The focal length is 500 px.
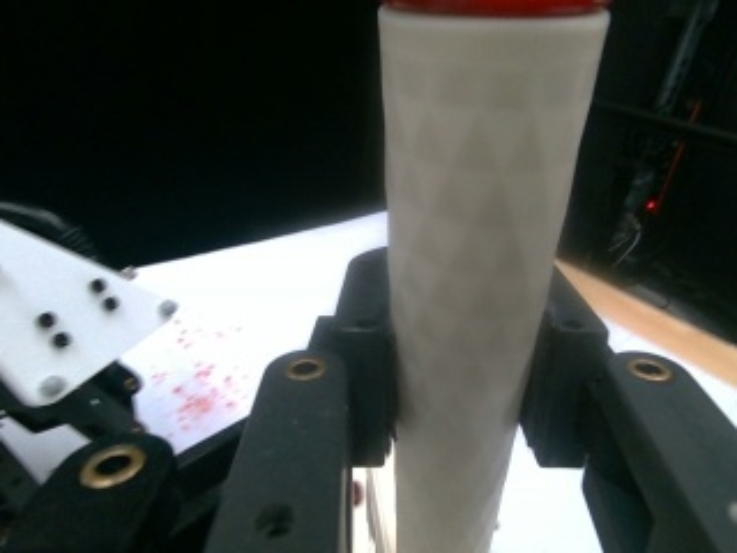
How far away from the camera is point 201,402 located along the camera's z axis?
31.4cm

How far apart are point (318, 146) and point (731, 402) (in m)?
0.909

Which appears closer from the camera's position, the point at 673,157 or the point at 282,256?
the point at 282,256

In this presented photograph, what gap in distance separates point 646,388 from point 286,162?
1034mm

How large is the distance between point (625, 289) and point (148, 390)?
6.108 feet

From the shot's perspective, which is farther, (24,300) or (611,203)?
(611,203)

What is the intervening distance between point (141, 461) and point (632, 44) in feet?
5.223

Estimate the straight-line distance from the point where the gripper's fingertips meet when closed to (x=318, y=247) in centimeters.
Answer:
41.0

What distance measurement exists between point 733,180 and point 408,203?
74.31 inches

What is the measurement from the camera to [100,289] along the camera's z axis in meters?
0.170

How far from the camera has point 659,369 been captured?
69 millimetres

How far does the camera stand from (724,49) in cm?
156.5

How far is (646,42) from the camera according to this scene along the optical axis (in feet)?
4.342

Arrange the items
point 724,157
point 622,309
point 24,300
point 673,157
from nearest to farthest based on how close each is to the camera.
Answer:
point 24,300
point 622,309
point 724,157
point 673,157

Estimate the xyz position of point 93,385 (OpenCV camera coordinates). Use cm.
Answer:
(-11.6, 4.6, 22.0)

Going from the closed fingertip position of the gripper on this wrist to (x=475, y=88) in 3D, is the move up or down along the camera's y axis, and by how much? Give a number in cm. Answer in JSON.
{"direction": "up", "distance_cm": 2.7}

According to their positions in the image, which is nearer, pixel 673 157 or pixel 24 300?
pixel 24 300

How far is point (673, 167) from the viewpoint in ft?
5.587

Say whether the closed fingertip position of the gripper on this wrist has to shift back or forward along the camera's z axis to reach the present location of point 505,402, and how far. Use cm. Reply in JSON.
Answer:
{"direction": "back", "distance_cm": 3.2}

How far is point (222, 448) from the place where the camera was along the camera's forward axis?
71 millimetres

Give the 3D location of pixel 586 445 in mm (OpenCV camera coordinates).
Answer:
(34, 27, 77)

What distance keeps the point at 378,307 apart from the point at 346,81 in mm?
1073

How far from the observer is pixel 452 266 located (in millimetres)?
66

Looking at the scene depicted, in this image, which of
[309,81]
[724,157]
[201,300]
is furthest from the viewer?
[724,157]

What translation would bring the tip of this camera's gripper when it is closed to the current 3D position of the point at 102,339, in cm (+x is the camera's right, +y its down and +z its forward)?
(-10.3, 1.4, 5.6)

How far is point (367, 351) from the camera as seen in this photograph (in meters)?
0.078

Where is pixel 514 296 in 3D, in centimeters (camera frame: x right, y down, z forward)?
(2.0, 0.3, 6.8)
